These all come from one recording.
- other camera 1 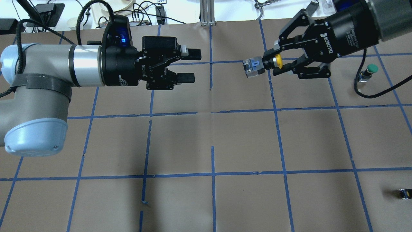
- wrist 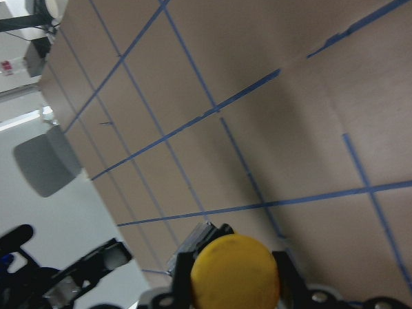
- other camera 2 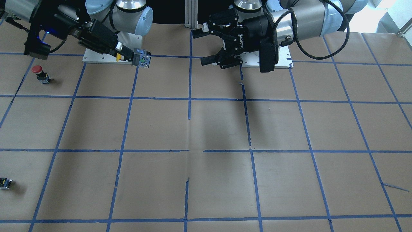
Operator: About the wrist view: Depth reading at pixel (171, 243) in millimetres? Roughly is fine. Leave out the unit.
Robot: 1141
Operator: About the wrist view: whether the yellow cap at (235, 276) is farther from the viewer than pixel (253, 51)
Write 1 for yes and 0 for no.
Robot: 0
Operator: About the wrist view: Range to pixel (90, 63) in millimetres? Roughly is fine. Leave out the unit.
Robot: 971
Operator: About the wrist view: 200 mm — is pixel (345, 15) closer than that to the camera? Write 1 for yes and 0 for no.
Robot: 0
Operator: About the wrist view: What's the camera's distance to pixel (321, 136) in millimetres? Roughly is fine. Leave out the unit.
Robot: 547
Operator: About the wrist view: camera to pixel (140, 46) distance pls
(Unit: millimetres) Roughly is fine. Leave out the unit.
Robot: 770
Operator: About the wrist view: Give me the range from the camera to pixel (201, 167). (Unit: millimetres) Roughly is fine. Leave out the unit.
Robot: 821
